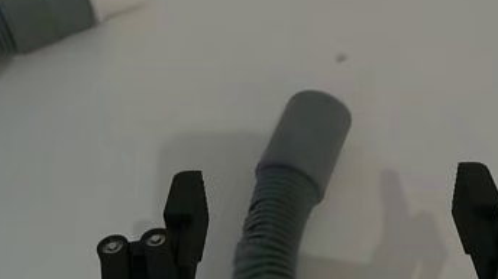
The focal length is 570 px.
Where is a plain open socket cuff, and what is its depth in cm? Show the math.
Position in the image: (304, 133)
Edge pixels: (276, 127), (338, 155)
Apparent span = sqrt((338 - 276)^2 + (155 - 127)^2) = 68 px
Real span ≈ 2.6 cm
Distance = focal length * real span / apparent span = 570 * 2.6 / 68 = 21.8 cm
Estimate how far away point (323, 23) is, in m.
0.274
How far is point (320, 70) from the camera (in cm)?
25.7
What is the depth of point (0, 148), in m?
0.224
